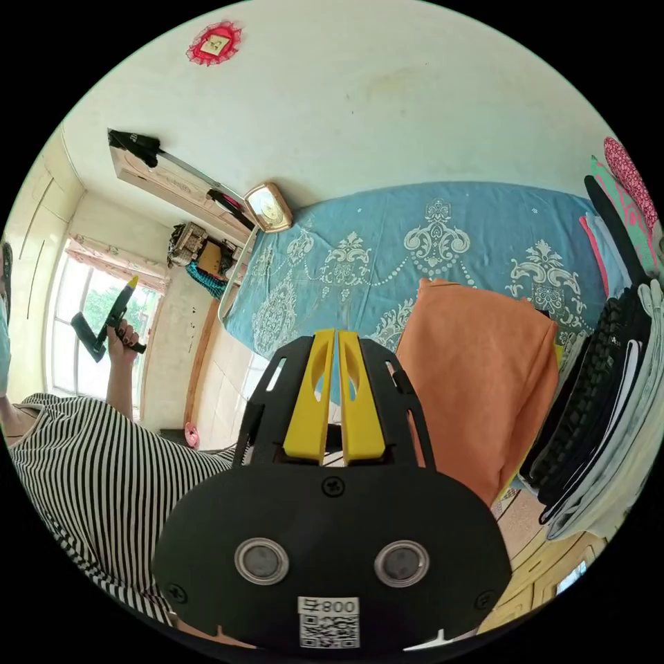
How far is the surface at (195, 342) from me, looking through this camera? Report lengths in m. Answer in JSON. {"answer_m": 3.138}
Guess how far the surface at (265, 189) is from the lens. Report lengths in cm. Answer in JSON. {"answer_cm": 99.6}
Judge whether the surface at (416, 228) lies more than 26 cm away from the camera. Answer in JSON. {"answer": true}
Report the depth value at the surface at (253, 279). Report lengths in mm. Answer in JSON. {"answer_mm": 1328}
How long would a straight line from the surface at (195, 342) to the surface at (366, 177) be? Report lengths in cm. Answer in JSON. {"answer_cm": 379.2}
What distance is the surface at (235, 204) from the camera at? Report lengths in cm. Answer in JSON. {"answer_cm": 124.8}
